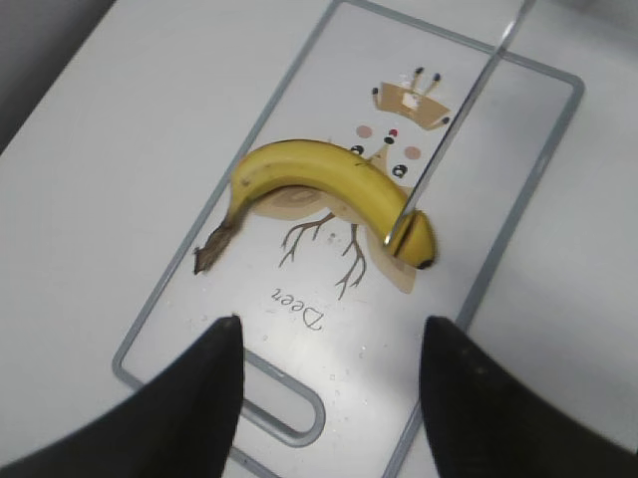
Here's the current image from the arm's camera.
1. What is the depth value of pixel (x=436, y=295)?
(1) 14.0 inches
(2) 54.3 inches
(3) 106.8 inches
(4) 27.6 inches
1
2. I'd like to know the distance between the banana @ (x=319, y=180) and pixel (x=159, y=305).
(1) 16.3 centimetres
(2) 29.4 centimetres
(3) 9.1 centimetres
1
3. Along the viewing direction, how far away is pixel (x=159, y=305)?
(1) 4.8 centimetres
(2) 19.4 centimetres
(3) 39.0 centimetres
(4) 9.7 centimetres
3
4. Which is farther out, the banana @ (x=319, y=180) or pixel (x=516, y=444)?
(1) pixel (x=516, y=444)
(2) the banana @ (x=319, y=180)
2
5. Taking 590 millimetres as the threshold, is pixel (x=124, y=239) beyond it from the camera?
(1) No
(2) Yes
1
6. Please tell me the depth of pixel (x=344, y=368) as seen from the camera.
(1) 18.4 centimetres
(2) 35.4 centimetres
2
